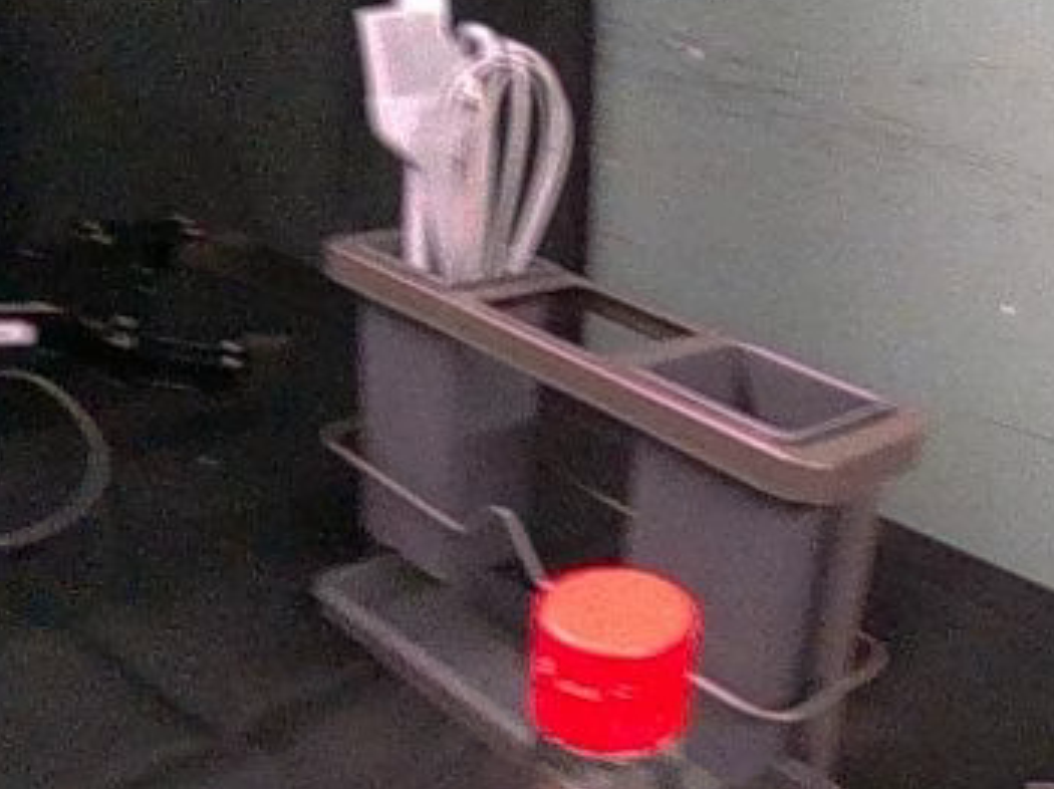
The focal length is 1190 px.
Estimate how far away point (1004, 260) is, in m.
0.88
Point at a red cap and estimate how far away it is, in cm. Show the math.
Location: (615, 630)
Opposite edges: (615, 567), (615, 754)
Apparent span = 754 - 567 = 187 px
True span ≈ 3.3 cm
Depth = focal length × true span / apparent span = 1190 × 3.3 / 187 = 21.0 cm
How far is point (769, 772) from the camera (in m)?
0.38
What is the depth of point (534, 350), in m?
0.37
